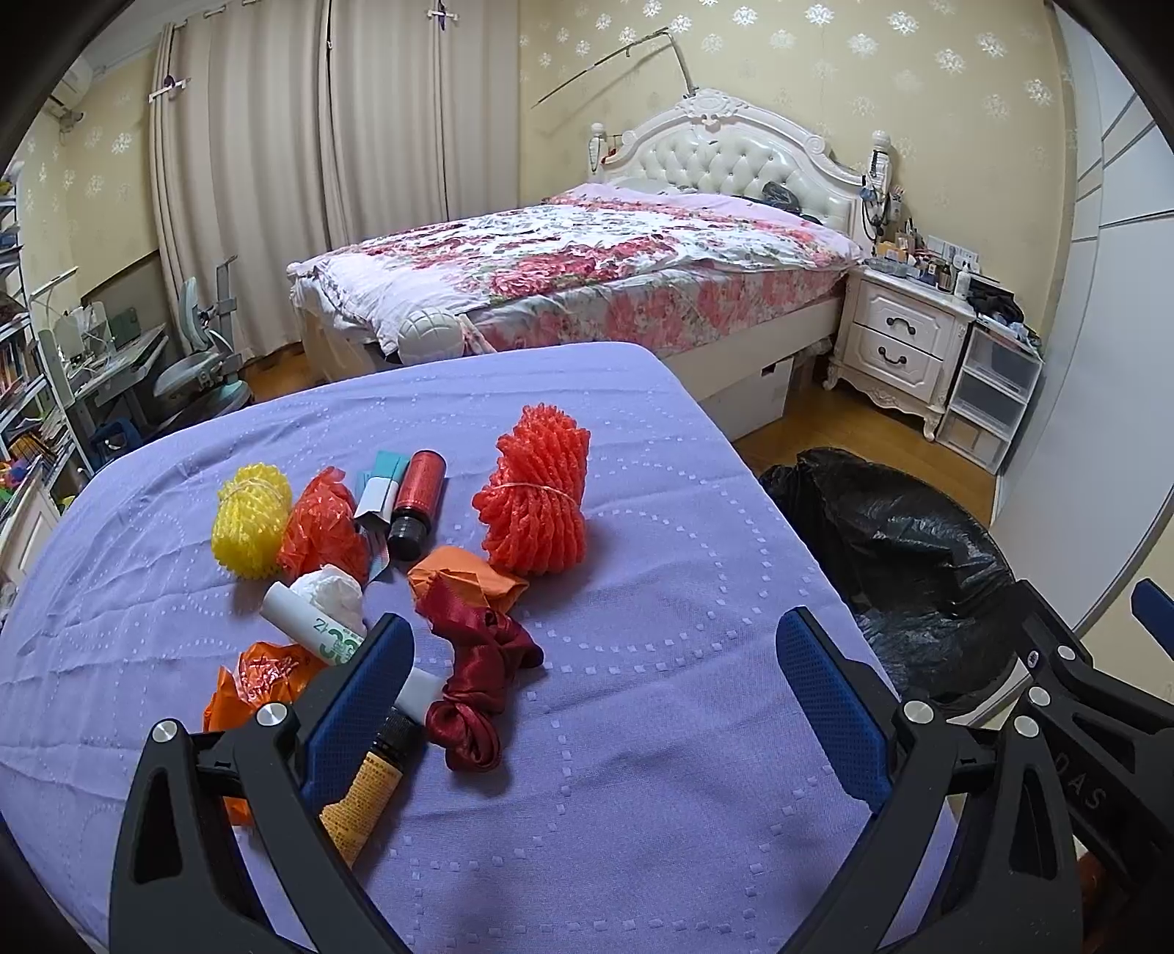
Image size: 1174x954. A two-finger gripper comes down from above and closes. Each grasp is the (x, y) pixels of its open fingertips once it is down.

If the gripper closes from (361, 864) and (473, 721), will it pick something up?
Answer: No

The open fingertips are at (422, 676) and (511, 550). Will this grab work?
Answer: No

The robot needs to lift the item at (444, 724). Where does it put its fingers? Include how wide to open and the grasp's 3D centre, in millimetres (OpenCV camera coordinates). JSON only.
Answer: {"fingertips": [[394, 649], [569, 691]], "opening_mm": 78, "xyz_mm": [-47, 71, 166]}

